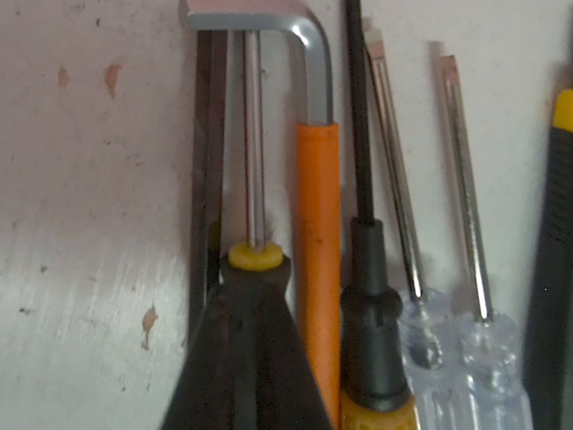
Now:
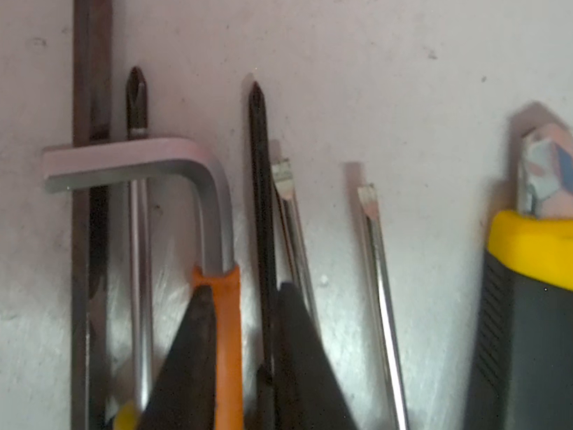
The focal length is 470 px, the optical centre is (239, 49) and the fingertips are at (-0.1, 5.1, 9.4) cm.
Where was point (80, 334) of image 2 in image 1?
[200, 174]
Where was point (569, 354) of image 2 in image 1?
out of view
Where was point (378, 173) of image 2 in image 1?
[455, 50]
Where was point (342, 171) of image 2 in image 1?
[424, 48]
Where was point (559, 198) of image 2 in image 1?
out of view
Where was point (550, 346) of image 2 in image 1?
out of view
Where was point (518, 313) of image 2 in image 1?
out of view
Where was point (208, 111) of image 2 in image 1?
out of view
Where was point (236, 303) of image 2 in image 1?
[335, 155]
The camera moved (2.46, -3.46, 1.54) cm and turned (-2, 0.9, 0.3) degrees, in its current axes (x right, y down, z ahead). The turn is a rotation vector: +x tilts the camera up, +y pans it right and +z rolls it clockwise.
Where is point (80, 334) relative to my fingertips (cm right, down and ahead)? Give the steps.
Match in image 1: (200, 174)
Lens distortion: small
Corrected for the turn = (200, 174) rotated by (2, -0.9, -0.3) degrees = (194, 157)
Disparity in y = 157 − 334 = -177 px
Pixels from centre = 157 − 49 = 108 px
Depth = (focal length × move down − pixels from centre × move ahead) / disparity = (470 × (-3.46) − 108 × 1.54) / (-177) = (-1626.2 − 166.32) / (-177) = -1792.52 / (-177) = 10.1 cm
Right of the camera ≈ -3.5 cm
Down from the camera ≈ 5.7 cm
From the fingertips = (right, down, depth) − fingertips = (-3.5, 5.7, 10.1) − (-0.1, 5.1, 9.4) = (-3.4, 0.6, 0.7) cm
Between the fingers? maybe
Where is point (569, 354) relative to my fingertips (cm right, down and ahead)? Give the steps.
Match in image 1: out of view, so can't triangulate
Estimated depth ≈ 11.8 cm
Right of the camera ≈ 8.3 cm
Down from the camera ≈ 7.2 cm
From the fingertips = (right, down, depth) − fingertips = (8.3, 7.2, 11.8) − (-0.1, 5.1, 9.4) = (8.4, 2.1, 2.4) cm
Between the fingers? no
